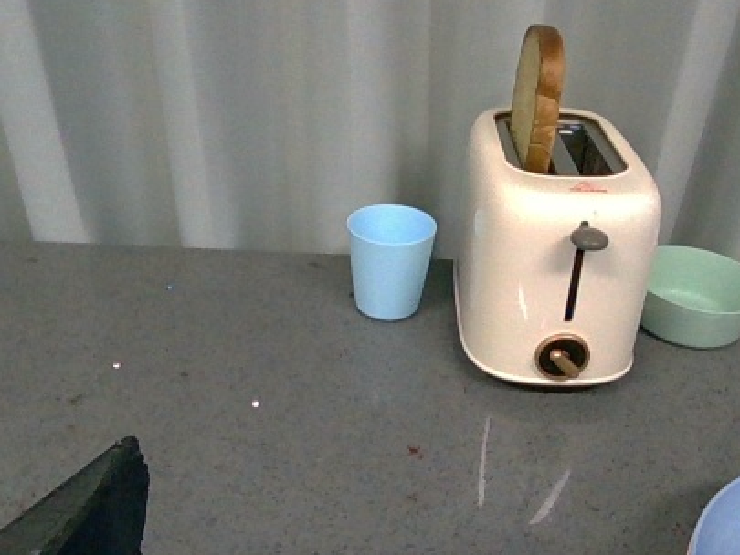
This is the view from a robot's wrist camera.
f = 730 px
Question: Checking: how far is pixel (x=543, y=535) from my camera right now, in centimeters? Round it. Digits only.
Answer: 44

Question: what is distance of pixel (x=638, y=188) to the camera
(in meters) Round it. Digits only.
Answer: 0.50

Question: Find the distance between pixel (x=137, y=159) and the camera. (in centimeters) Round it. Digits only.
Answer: 75

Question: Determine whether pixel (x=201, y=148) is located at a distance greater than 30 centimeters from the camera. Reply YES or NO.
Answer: YES.

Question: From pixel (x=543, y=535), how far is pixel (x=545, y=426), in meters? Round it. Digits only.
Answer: 0.11

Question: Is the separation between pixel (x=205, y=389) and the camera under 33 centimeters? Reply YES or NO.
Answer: NO.

